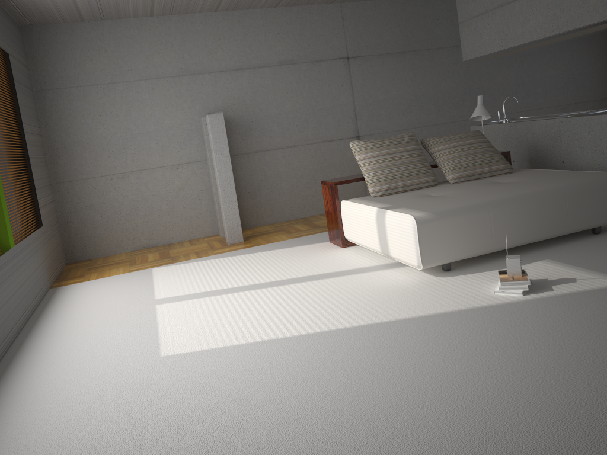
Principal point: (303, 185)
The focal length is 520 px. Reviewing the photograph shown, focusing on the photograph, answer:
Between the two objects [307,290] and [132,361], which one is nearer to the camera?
[132,361]

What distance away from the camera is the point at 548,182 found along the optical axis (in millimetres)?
4752

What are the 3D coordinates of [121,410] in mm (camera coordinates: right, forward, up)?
(-942, 2717, -1169)

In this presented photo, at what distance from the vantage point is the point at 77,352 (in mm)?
3659

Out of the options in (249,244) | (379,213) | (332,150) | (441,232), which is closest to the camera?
(441,232)

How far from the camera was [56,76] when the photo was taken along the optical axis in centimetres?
687

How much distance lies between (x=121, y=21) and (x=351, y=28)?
335 cm

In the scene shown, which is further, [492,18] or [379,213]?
[492,18]

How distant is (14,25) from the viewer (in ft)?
20.8

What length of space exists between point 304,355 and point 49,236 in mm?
4359

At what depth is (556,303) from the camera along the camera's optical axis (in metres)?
3.29

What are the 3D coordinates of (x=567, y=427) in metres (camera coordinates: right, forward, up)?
(1.03, 2.05, -0.95)

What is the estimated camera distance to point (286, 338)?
336 centimetres

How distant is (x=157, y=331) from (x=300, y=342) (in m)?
1.21

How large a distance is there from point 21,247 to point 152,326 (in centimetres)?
174

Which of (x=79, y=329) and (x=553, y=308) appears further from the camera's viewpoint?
(x=79, y=329)

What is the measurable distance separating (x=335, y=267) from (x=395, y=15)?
495cm

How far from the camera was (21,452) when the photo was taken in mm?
2455

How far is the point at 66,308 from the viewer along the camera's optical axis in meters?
4.83

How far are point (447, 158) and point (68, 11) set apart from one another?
483 cm

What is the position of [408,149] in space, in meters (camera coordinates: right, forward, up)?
(1.13, 5.61, 0.39)

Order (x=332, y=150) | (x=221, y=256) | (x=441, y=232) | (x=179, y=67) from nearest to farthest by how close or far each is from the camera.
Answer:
(x=441, y=232) < (x=221, y=256) < (x=179, y=67) < (x=332, y=150)

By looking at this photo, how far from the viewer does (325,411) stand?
243 cm
